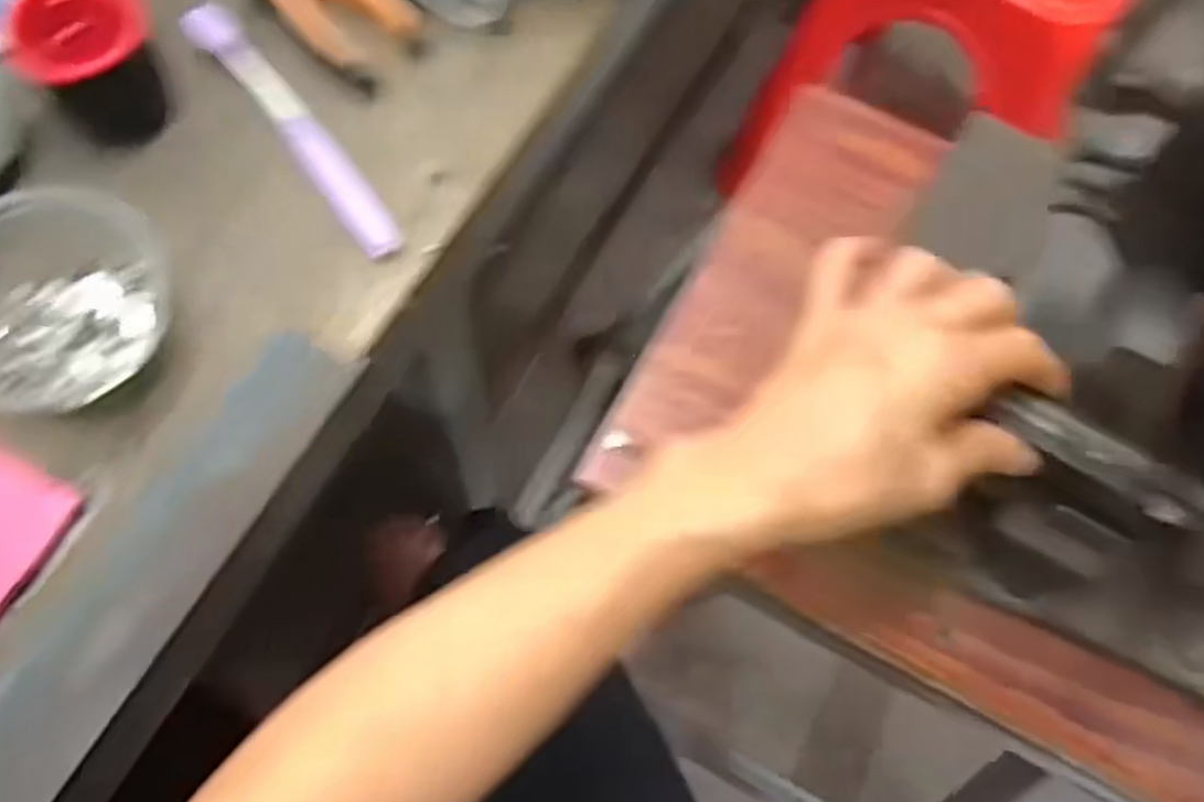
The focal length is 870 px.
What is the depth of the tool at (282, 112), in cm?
46.6
